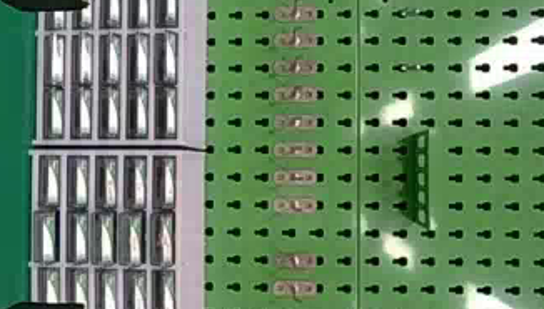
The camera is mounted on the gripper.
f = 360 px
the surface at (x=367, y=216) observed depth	64 centimeters
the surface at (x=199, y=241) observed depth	62 centimeters
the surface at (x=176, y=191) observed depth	50 centimeters
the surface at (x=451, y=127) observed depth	64 centimeters
